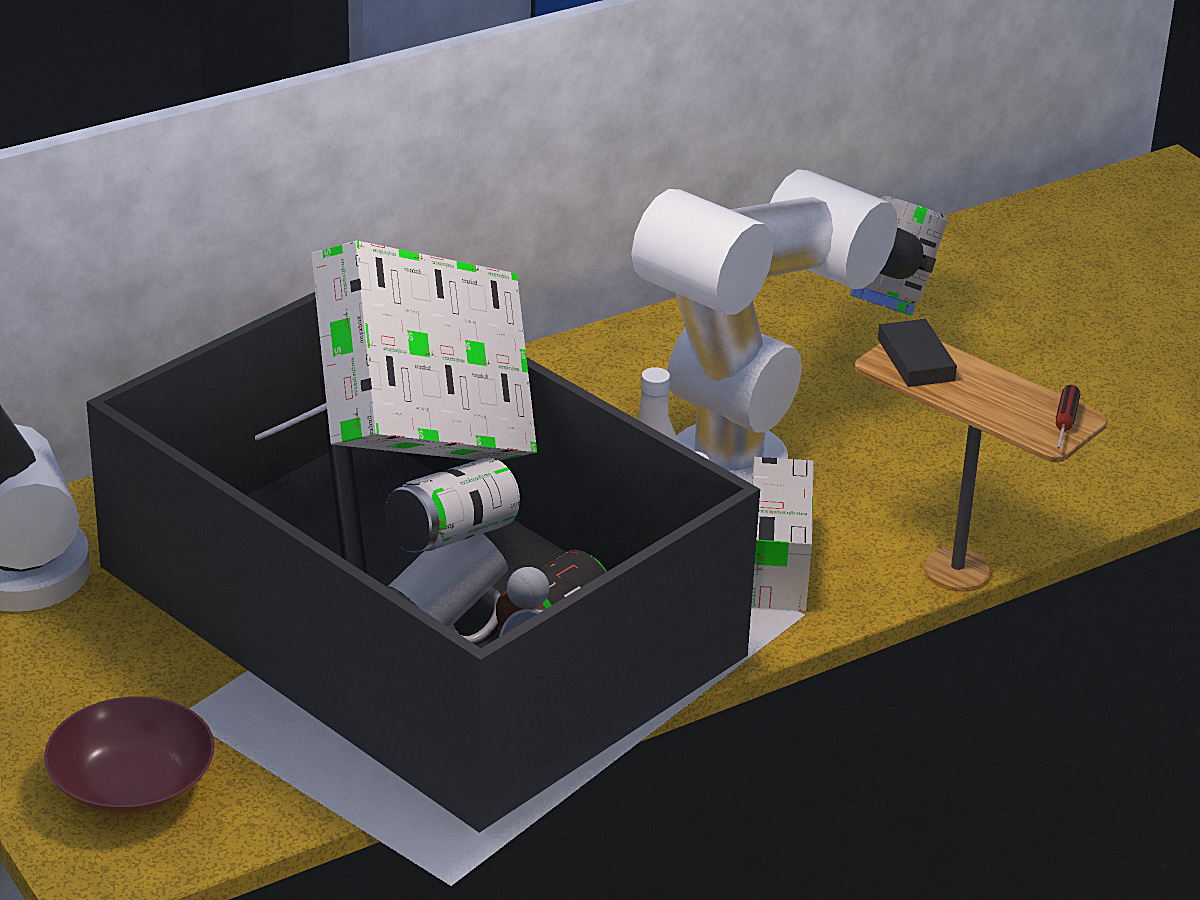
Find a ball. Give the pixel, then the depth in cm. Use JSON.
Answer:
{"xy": [528, 588], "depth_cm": 291.3}

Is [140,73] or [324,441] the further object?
[140,73]

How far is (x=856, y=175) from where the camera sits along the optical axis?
3.860 meters

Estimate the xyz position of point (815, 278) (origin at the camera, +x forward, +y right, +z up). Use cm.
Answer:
(375.5, 27.8, 22.1)

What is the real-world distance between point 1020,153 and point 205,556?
1482 mm

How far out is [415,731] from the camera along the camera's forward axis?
2.884 metres

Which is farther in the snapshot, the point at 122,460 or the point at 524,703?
the point at 122,460

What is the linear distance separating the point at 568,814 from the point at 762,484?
950 millimetres

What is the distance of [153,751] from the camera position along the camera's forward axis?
295.5 cm

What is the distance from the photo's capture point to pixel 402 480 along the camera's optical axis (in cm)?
335.6

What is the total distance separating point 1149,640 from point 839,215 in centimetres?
137.3

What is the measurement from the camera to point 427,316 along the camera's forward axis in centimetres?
300.0

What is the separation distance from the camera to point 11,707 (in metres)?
3.012

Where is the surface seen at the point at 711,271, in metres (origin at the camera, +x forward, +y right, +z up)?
(3.080, 0.118, 0.189)

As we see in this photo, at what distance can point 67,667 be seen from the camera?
3.067 meters

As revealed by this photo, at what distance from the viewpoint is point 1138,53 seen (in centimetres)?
403.4

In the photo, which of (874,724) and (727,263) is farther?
(874,724)

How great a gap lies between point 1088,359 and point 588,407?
0.798 meters
